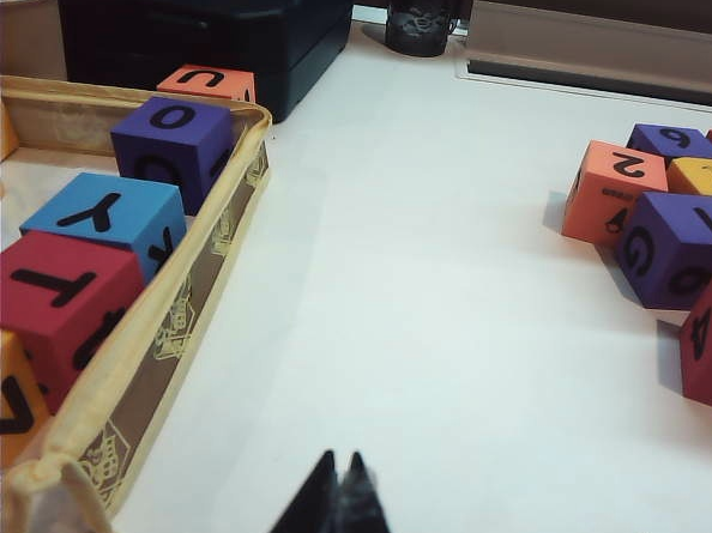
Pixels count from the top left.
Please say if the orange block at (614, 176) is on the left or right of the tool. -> right
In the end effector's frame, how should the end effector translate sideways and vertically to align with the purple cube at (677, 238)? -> right: 163 mm / down: 58 mm
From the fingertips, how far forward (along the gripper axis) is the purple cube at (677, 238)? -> 203 mm
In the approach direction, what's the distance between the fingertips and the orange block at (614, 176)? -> 261 mm
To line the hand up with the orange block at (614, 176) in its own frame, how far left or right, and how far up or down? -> right: 145 mm / down: 44 mm
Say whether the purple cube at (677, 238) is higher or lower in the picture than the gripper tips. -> higher
